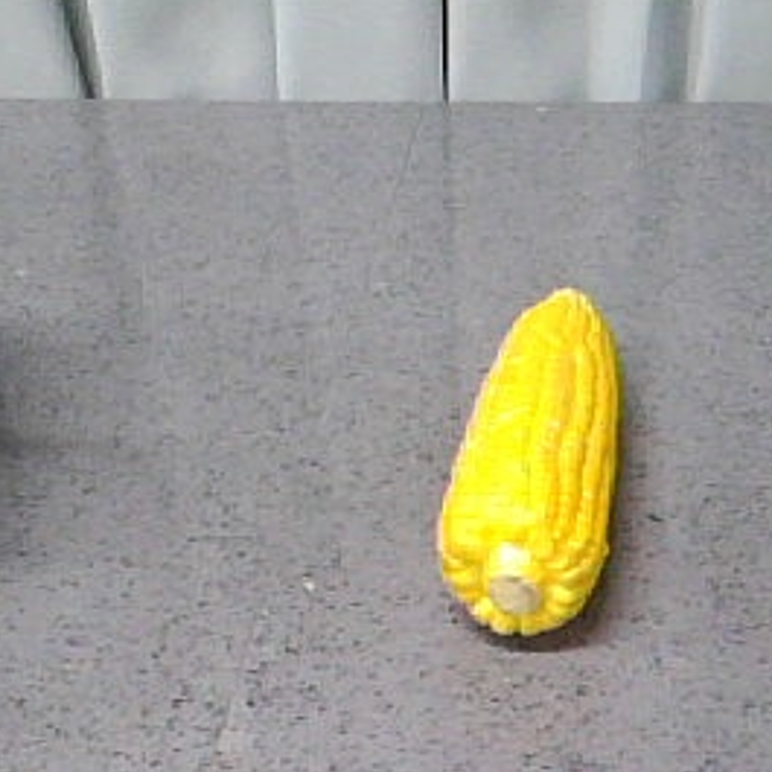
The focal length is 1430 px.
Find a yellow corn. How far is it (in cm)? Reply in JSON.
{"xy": [522, 534], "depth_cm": 41.0}
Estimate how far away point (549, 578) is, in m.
0.41
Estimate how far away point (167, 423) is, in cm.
53.9
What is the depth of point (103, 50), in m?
0.77
